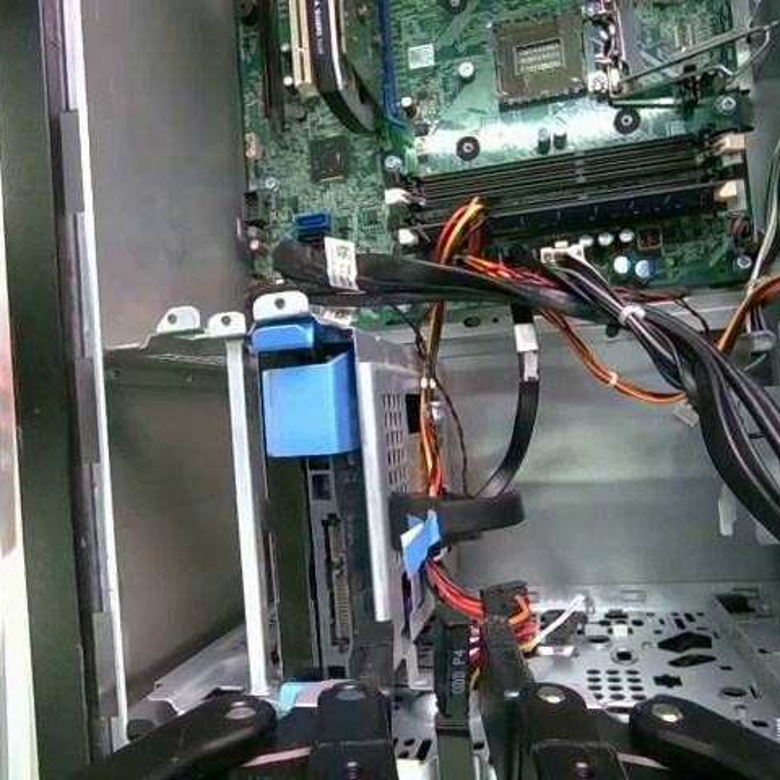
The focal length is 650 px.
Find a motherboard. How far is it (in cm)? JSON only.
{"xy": [589, 117], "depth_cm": 30.4}
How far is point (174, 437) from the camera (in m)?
0.27
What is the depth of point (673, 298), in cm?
29.8
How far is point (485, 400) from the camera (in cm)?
33.2
